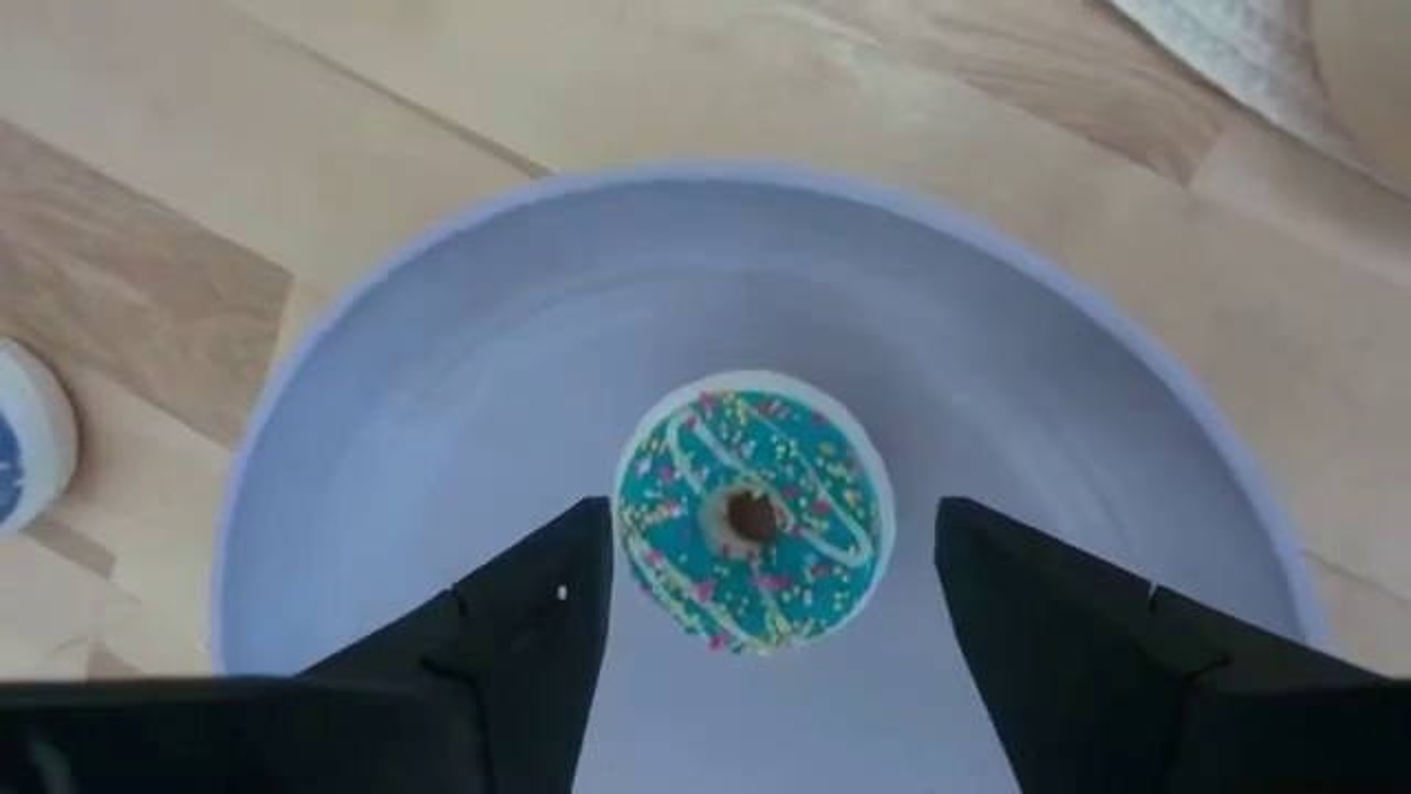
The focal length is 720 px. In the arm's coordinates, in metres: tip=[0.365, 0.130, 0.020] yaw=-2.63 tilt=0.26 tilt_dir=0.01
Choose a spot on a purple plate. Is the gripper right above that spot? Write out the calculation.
Purple plate: pixel (400, 444)
Going straight down, the gripper lands at: (780, 525)
Offset right in the image ≈ -0.075 m
Offset up in the image ≈ 0.004 m
Image right, in the arm's axes = (cos(yaw), sin(yaw)) = (cos(-2.63), sin(-2.63)) = (-0.872, -0.490)
Image up, in the arm's axes = (-sin(yaw), cos(yaw)) = (0.490, -0.872)
Move = offset right * image right + offset up * image up = -0.075 * (-0.872, -0.490) + 0.004 * (0.490, -0.872) = (0.067, 0.033) m
Target = tip + move = (0.365, 0.130) + (0.067, 0.033) = (0.432, 0.163) m
Distance to move = sqrt(0.067^2 + 0.033^2) = 0.075 m
Lined up (within 0.02 m)? 0.075 >= 0.02, so no
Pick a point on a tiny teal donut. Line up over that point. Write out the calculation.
Tiny teal donut: pixel (750, 519)
Going straight down, the gripper lands at: (780, 525)
Offset right in the image ≈ -0.004 m
Offset up in the image ≈ 0.000 m
Image right, in the arm's axes = (cos(yaw), sin(yaw)) = (cos(-2.63), sin(-2.63)) = (-0.872, -0.490)
Image up, in the arm's axes = (-sin(yaw), cos(yaw)) = (0.490, -0.872)
Move = offset right * image right + offset up * image up = -0.004 * (-0.872, -0.490) + 0.000 * (0.490, -0.872) = (0.003, 0.002) m
Target = tip + move = (0.365, 0.130) + (0.003, 0.002) = (0.368, 0.132) m
Distance to move = sqrt(0.003^2 + 0.002^2) = 0.004 m
Lined up before moving (within 0.02 m)? 0.004 < 0.02, so yes
